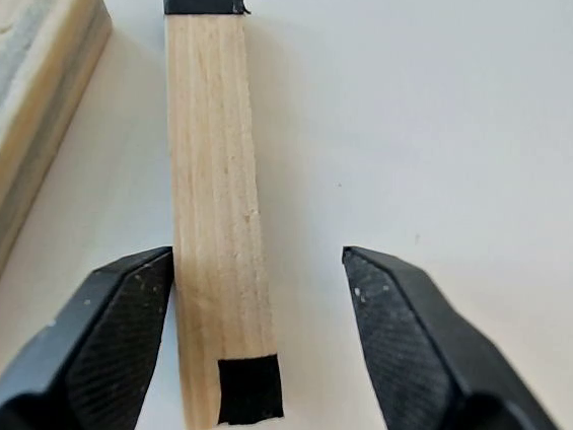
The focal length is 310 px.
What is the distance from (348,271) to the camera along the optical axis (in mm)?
95

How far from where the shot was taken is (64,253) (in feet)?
0.328

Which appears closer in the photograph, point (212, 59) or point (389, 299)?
point (389, 299)

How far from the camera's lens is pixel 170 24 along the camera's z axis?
0.107 meters

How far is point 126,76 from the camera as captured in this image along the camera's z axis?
12.1cm

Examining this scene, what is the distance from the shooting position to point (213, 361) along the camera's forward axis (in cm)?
8.4

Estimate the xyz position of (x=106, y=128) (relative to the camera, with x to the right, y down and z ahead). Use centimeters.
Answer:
(-6.7, -3.2, 11.5)

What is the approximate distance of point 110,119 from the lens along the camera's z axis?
116 mm

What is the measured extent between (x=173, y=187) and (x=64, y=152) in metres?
0.049

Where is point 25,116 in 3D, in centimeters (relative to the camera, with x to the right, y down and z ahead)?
(-7.9, -3.0, 9.2)

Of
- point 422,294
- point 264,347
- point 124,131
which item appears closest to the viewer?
point 422,294

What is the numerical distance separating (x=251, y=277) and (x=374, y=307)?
3.5 centimetres

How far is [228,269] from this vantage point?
0.294ft

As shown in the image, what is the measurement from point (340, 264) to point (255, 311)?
38mm

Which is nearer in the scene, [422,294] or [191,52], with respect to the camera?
[422,294]

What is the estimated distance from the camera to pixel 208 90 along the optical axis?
10.4 centimetres

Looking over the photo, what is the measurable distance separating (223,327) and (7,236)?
2.97 inches

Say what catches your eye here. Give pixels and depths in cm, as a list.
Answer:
- short bar [219,202]: 9.4 cm
